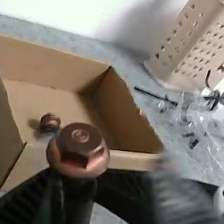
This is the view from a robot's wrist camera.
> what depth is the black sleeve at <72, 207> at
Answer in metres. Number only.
0.126
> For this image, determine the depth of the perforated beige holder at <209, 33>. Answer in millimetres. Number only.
580
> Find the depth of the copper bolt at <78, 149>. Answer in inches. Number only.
4.5
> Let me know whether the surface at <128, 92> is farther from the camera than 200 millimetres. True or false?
true
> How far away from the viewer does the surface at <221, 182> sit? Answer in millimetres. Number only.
425
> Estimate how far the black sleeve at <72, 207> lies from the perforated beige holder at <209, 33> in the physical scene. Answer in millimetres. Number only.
507
